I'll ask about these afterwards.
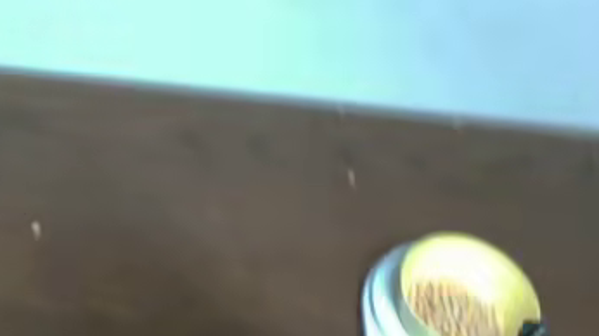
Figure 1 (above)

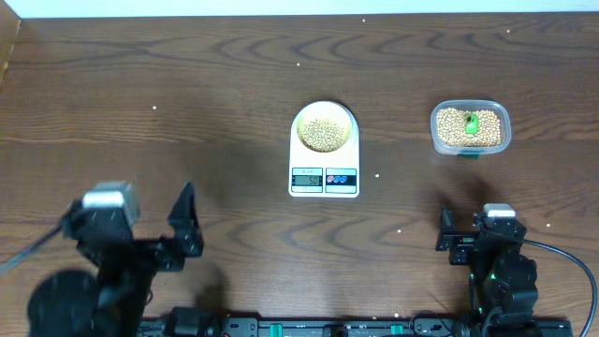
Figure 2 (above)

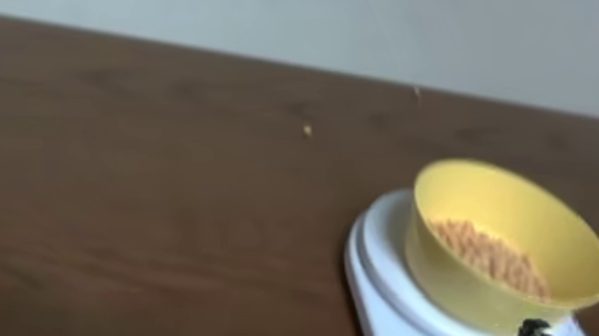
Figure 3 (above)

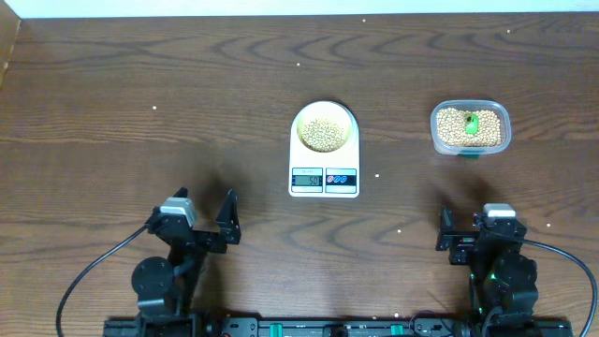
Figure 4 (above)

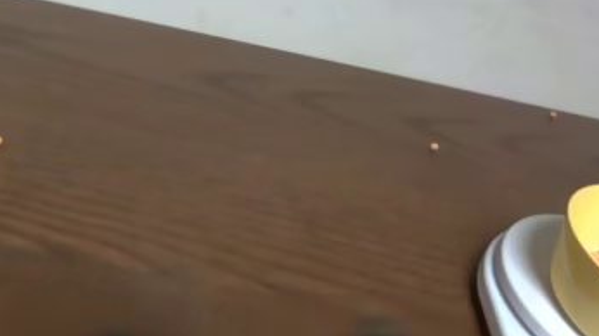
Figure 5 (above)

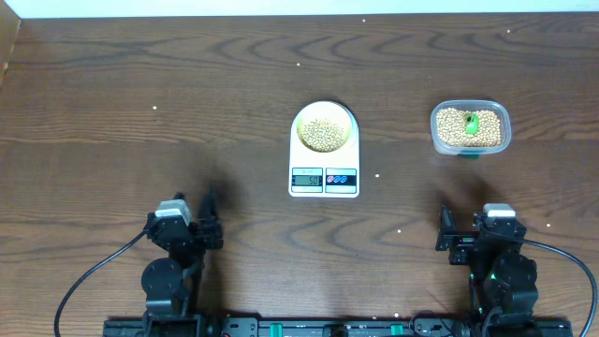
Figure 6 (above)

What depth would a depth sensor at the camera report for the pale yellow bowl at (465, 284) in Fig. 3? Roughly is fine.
The distance from the camera to the pale yellow bowl at (465, 284) in Fig. 3 is 306 mm.

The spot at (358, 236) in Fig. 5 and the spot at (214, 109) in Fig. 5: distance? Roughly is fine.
The distance of the spot at (358, 236) in Fig. 5 from the spot at (214, 109) in Fig. 5 is about 172 mm.

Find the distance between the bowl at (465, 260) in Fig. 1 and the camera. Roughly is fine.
The bowl at (465, 260) in Fig. 1 has a depth from the camera of 533 mm.

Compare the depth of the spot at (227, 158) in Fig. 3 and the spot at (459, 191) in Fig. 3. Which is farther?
From the camera's viewpoint, the farther of the spot at (227, 158) in Fig. 3 and the spot at (459, 191) in Fig. 3 is the spot at (227, 158) in Fig. 3.

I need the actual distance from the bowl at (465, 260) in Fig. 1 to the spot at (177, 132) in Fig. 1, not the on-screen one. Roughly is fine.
The straight-line distance between the bowl at (465, 260) in Fig. 1 and the spot at (177, 132) in Fig. 1 is 364 mm.

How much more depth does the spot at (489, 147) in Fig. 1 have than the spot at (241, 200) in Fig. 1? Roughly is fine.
The spot at (489, 147) in Fig. 1 is farther from the camera than the spot at (241, 200) in Fig. 1 by 153 mm.

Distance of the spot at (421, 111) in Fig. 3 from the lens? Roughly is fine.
The distance from the camera to the spot at (421, 111) in Fig. 3 is 642 mm.

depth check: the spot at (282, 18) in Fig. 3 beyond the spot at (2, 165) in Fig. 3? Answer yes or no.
Yes.

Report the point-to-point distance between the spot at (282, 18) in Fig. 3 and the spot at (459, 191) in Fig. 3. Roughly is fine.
The straight-line distance between the spot at (282, 18) in Fig. 3 and the spot at (459, 191) in Fig. 3 is 311 mm.

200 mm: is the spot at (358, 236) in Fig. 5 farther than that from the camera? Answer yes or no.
Yes.

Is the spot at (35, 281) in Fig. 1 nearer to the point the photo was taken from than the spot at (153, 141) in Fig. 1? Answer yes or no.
Yes.

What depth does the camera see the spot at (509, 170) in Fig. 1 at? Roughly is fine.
The spot at (509, 170) in Fig. 1 lies at roughly 753 mm from the camera.

